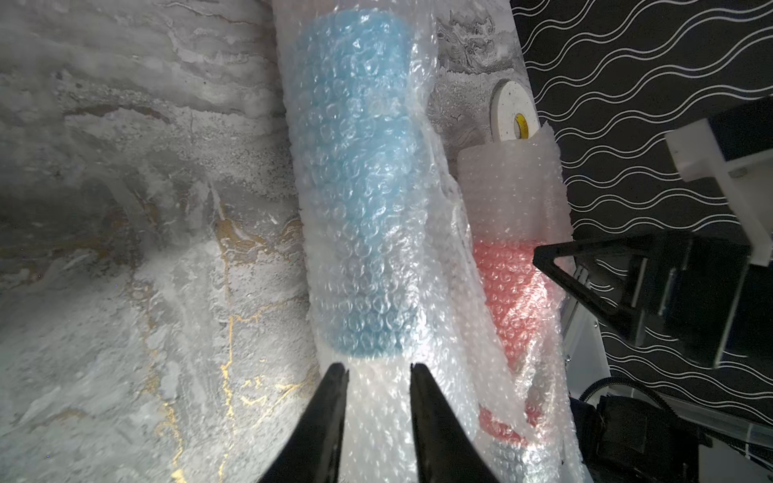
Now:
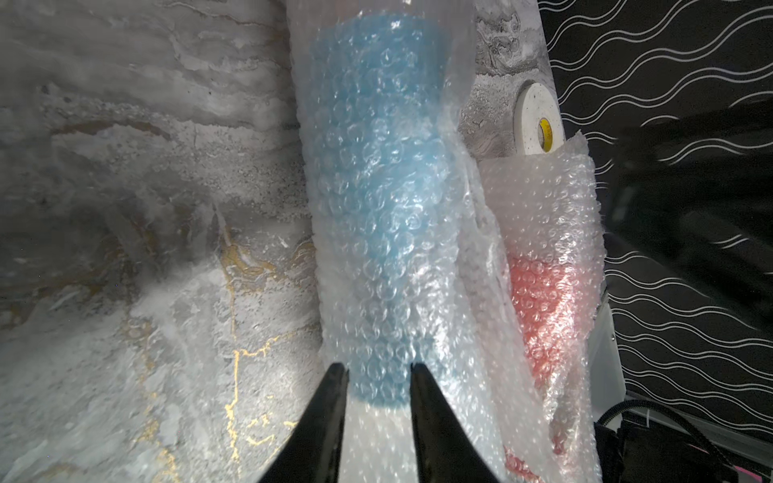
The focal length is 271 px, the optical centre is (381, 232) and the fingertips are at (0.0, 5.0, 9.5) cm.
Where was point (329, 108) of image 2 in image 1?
[310, 91]
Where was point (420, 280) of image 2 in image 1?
[392, 238]
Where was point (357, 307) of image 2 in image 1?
[338, 266]
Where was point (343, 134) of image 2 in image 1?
[323, 113]
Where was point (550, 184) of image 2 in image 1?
[523, 167]
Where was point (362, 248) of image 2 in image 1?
[341, 212]
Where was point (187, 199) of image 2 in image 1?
[185, 176]
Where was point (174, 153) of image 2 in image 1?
[173, 135]
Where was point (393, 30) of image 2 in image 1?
[363, 22]
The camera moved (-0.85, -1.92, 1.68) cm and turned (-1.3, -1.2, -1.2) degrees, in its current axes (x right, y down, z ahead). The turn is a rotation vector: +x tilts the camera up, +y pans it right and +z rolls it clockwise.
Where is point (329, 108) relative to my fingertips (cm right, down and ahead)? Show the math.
In image 1: (310, 91)
Lens distortion: small, but non-square pixels can throw off triangulation
Depth ≈ 12.5 cm
Right of the camera ≈ -2.4 cm
Down from the camera ≈ -5.3 cm
Offset = (right, down, depth) - fingertips = (-2.4, -5.3, 12.5) - (0.0, 5.0, 9.5) = (-2.4, -10.3, 3.0) cm
Between the fingers? no
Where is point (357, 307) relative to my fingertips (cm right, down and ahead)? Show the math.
In image 1: (338, 266)
Lens distortion: small
Corrected for the turn = (338, 266) rotated by (1.3, 1.2, 1.2) degrees = (343, 259)
Shift in y = 259 - 307 = -48 px
Pixels from centre = 259 - 232 = 27 px
Depth = (focal length · move down - pixels from centre · move ahead) / shift = (271 · (-1.92) - 27 · 1.68) / (-48) = (-520.32 - 45.36) / (-48) = -565.68 / (-48) = 11.8 cm
Right of the camera ≈ -1.1 cm
Down from the camera ≈ 3.1 cm
Offset = (right, down, depth) - fingertips = (-1.1, 3.1, 11.8) - (0.0, 5.0, 9.5) = (-1.1, -1.9, 2.3) cm
Between the fingers? no
